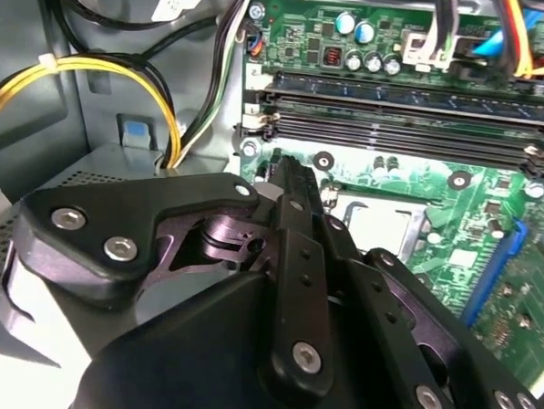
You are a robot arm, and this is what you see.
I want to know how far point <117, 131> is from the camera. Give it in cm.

Estimated at 23.5 cm.

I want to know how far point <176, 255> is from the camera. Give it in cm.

Estimated at 10.5 cm.

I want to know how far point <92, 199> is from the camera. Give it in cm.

Estimated at 7.9 cm.

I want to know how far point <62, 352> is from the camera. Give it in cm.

Estimated at 6.7 cm.

